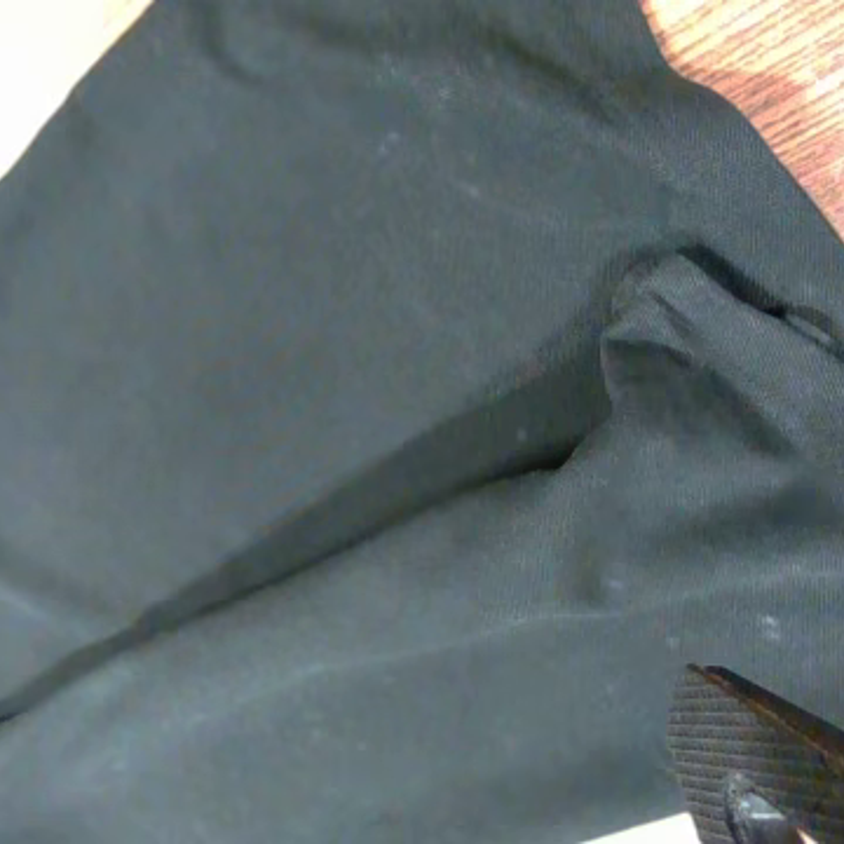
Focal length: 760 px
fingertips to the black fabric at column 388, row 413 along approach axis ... 14.6 cm
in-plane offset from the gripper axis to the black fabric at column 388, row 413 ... 2.0 cm right, 2.6 cm down
